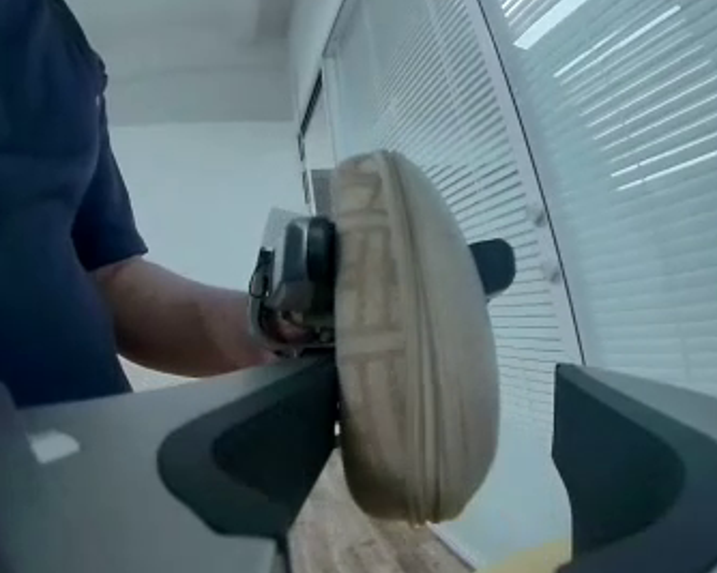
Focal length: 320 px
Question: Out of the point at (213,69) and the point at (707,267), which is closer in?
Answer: The point at (707,267)

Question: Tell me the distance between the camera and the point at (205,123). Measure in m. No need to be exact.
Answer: About 2.4 m

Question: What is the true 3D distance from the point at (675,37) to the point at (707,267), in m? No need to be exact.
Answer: About 0.3 m

